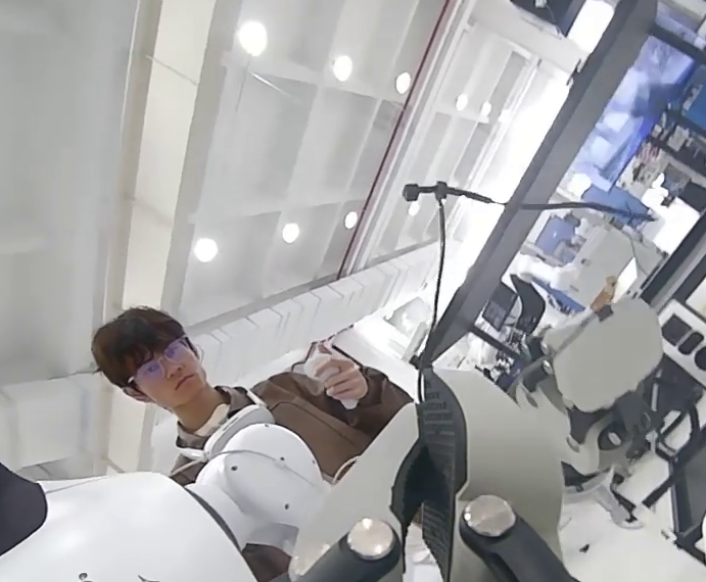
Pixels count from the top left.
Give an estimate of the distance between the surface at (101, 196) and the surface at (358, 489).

359 centimetres.

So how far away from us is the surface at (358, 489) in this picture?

10 centimetres.

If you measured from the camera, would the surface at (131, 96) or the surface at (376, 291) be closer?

The surface at (131, 96).

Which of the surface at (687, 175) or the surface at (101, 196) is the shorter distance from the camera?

The surface at (687, 175).

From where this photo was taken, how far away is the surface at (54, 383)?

343 centimetres.

